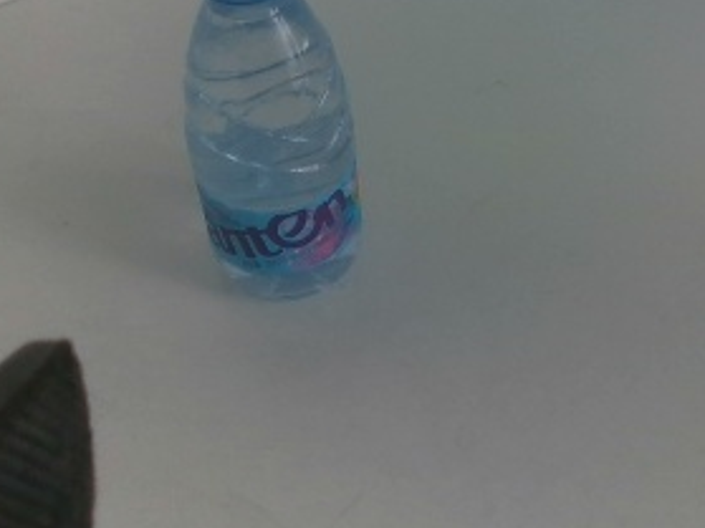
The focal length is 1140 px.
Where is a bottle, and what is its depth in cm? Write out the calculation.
Position in the image: (269, 104)
Opposite edges: (188, 115), (347, 101)
Apparent size = sqrt((347 - 188)^2 + (115 - 101)^2) = 160 px
Physical size: about 6.0 cm
Distance from the camera = focal length * physical size / apparent size = 1140 * 6.0 / 160 = 42.8 cm
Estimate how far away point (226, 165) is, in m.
0.424
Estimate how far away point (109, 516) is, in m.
0.408
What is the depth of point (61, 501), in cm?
10.8
